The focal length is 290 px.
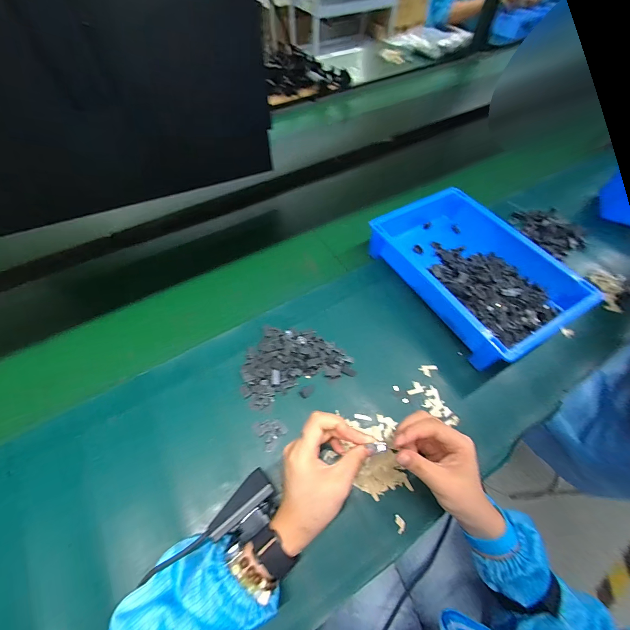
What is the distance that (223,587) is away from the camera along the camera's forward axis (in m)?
0.254

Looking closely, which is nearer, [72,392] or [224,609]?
[224,609]

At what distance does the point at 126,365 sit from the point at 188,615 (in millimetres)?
316

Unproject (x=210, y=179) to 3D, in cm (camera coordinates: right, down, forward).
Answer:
(-23.4, -30.5, 64.6)

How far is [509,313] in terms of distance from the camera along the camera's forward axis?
0.450 meters

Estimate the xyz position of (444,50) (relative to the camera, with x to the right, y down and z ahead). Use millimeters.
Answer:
(480, -984, 1069)

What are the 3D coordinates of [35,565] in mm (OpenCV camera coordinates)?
(-306, 274, 314)

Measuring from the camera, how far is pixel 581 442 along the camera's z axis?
0.579m

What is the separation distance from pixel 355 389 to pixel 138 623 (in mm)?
311

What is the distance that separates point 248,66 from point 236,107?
7.0cm

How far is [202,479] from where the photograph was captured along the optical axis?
1.169ft

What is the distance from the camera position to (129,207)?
631 mm

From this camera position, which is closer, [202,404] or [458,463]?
[458,463]

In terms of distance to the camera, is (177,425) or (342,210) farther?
(342,210)

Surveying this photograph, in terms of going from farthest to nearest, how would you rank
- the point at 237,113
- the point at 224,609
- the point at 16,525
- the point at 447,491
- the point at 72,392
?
the point at 237,113 > the point at 72,392 > the point at 16,525 > the point at 447,491 > the point at 224,609

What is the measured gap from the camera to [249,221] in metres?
0.608

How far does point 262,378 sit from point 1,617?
1.143 ft

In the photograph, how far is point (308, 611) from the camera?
0.316m

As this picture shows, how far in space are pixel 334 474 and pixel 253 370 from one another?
0.599 ft

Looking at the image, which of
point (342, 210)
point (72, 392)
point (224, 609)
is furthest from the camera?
point (342, 210)

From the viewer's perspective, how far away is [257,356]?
1.391 ft

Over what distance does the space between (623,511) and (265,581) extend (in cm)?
121.5

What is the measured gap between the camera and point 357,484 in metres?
0.354
